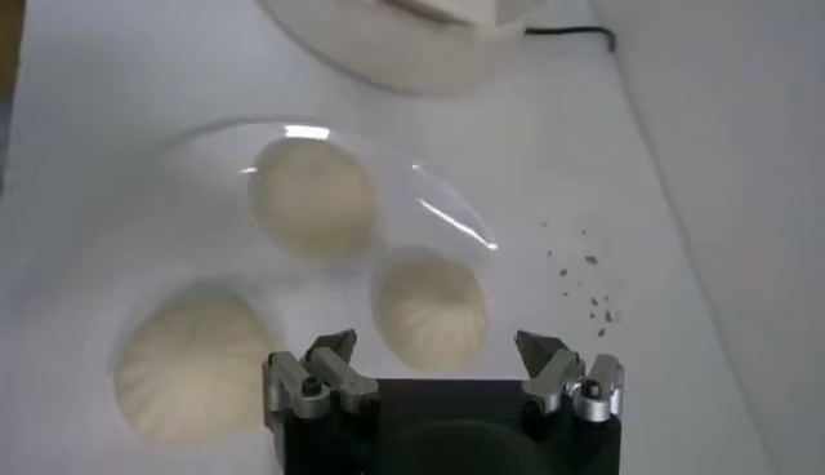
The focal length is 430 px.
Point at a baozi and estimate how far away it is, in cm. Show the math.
Position in the image: (432, 307)
Edge pixels: (429, 251), (429, 371)
Size in pixels = 371 - 251 = 120 px
Real size ≈ 9.1 cm
Depth = focal length × real size / size in pixels = 430 × 9.1 / 120 = 32.6 cm
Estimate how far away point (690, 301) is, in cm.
44.9
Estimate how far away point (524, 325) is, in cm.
35.7
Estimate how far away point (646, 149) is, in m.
0.520
